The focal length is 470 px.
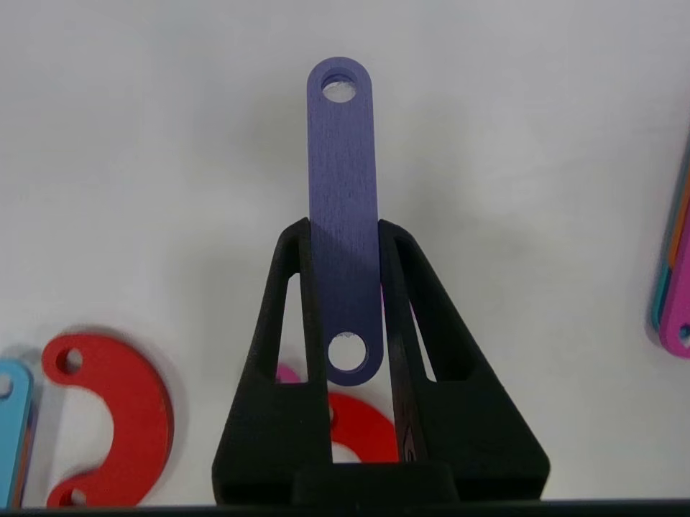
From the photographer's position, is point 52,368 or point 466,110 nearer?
point 52,368

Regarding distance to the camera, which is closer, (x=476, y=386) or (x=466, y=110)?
(x=476, y=386)

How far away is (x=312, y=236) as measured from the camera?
11.5cm

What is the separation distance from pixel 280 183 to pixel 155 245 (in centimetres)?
5.5

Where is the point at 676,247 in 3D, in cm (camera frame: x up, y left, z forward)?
(0.5, -13.3, 19.5)

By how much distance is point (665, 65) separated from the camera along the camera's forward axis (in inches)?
8.24

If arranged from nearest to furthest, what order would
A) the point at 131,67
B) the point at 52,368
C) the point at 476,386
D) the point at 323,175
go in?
1. the point at 476,386
2. the point at 323,175
3. the point at 52,368
4. the point at 131,67

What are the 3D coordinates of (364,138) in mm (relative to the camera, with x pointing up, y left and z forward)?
(30, -5, 118)

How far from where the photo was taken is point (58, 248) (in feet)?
0.569

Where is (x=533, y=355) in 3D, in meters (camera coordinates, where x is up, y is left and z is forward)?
(-0.038, -0.074, 0.189)

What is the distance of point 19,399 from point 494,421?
0.532 feet

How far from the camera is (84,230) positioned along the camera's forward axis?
6.90 inches

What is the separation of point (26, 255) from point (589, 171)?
0.757ft

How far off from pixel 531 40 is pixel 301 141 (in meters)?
0.110

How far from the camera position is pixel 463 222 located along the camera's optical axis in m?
0.192

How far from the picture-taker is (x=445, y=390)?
0.255 feet

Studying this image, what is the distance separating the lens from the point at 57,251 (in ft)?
0.569

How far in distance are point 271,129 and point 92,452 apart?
0.142 meters

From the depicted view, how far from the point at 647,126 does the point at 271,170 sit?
161 millimetres

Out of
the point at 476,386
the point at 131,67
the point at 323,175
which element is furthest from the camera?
the point at 131,67

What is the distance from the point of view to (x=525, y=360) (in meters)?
0.188

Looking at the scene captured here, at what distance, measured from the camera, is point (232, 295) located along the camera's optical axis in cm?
17.9
